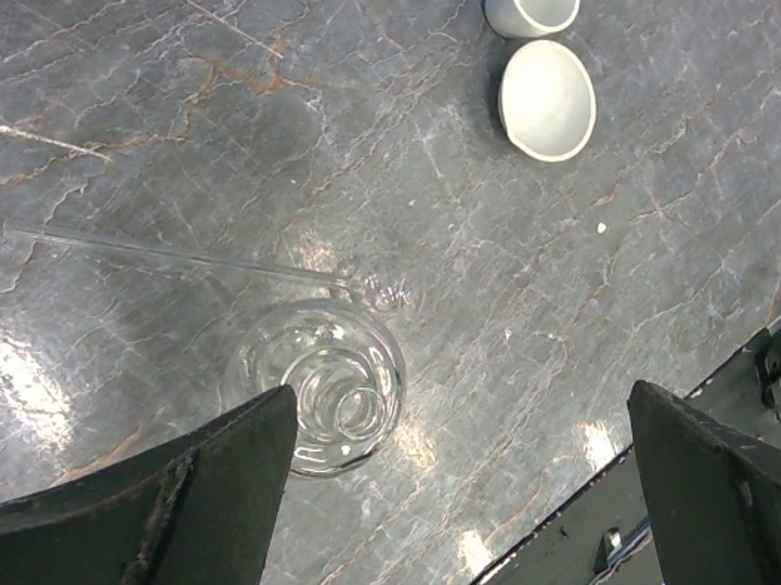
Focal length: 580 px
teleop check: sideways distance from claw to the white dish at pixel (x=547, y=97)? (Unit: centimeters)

4.7cm to the right.

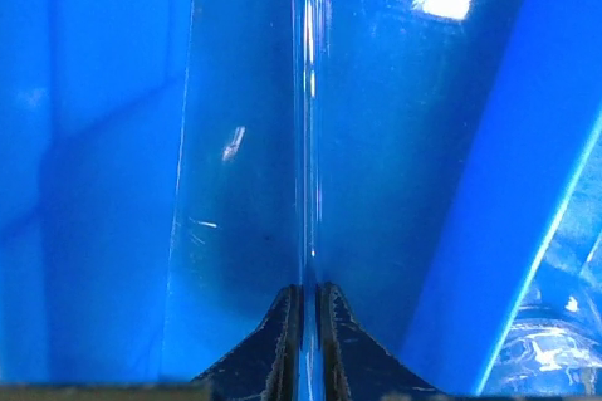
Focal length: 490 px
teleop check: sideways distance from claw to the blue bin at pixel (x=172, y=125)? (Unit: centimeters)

3.7cm to the left.

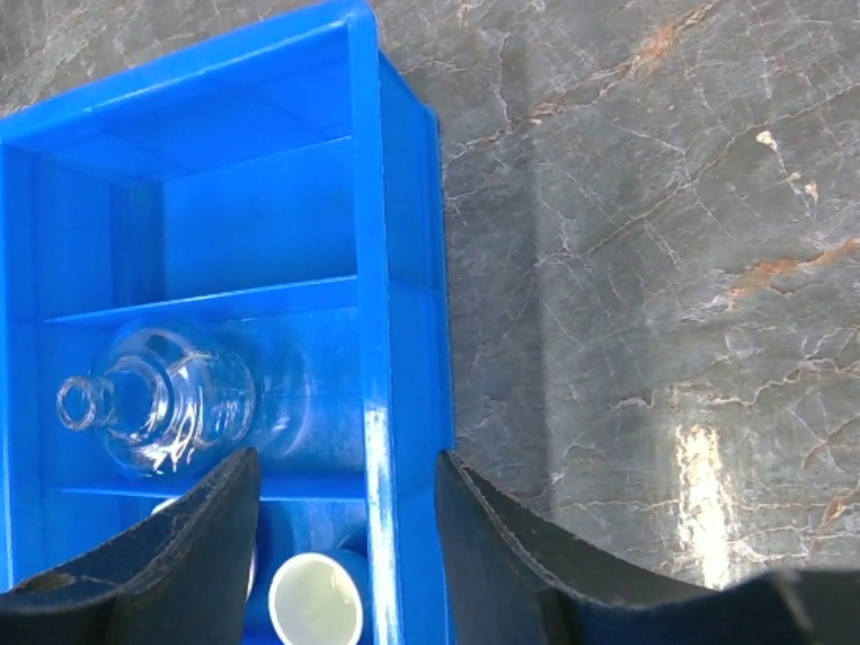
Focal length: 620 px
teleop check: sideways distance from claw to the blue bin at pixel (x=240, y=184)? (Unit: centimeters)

5.6cm to the left.

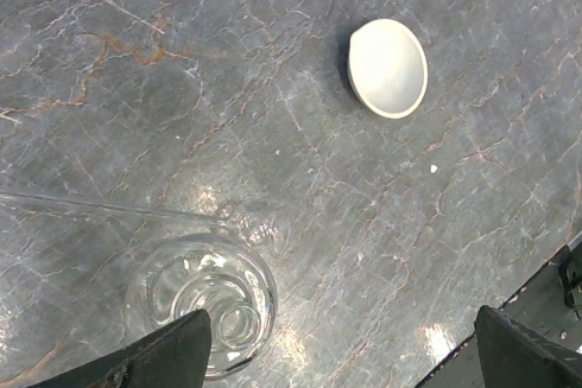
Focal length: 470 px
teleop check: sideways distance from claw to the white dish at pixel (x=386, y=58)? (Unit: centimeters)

2.9cm to the right.

